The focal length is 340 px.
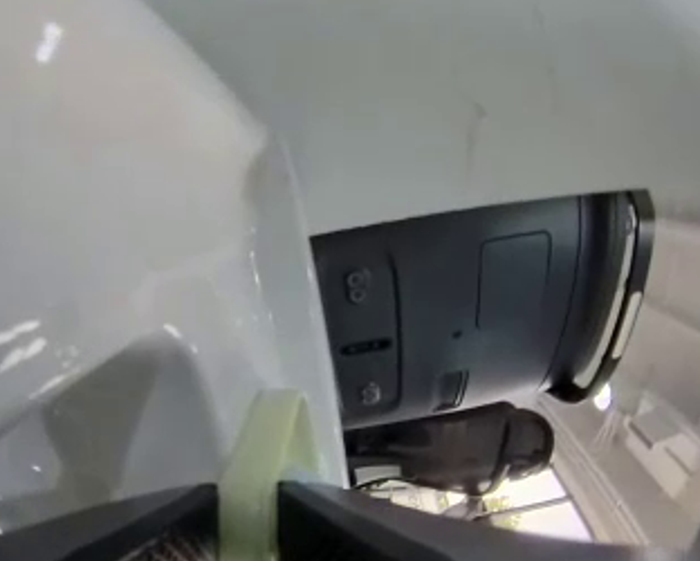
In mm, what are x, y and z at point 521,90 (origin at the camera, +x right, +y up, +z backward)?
(103, 108, -189)

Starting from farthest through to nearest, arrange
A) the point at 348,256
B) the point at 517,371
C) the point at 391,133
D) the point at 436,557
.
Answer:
the point at 517,371, the point at 348,256, the point at 391,133, the point at 436,557

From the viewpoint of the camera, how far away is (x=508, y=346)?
60.3 cm

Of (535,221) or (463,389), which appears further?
(463,389)

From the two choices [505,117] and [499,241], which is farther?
[499,241]

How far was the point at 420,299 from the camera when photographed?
538mm

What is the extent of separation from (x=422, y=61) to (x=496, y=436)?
3.519 feet

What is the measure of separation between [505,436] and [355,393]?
2.151 feet

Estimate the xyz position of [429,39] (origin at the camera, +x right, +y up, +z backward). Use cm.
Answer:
(5.1, 13.3, -17.9)

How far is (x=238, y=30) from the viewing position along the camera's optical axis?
0.17 metres

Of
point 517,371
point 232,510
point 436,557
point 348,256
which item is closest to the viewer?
point 436,557

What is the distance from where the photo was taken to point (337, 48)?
17.6 centimetres

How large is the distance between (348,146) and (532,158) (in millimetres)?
108

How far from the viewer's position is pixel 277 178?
0.544 feet

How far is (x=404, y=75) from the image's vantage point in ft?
0.60

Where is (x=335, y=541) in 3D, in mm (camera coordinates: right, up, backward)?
(0, -62, -69)

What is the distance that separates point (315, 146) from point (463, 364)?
1.719ft

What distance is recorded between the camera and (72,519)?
4.8cm

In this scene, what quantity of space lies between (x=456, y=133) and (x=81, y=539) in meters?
0.23

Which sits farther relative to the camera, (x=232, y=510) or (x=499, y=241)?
(x=499, y=241)

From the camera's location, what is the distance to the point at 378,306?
1.755ft

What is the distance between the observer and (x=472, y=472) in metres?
1.02
